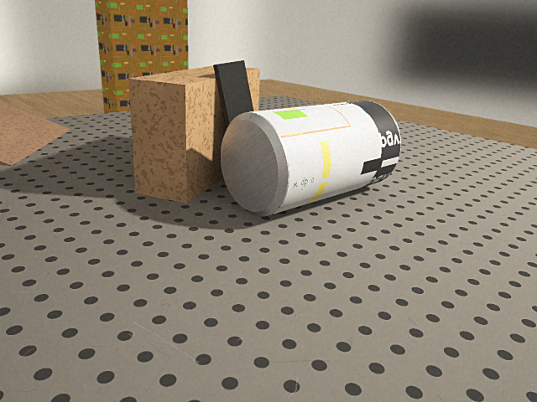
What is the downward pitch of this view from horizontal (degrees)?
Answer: 22°
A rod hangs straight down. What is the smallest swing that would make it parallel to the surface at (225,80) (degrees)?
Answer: 13°
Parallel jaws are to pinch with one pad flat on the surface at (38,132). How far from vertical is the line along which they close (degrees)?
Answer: 21°
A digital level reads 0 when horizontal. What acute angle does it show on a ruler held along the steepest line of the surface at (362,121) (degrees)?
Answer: 41°
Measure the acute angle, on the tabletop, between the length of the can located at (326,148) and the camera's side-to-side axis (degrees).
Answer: 41°
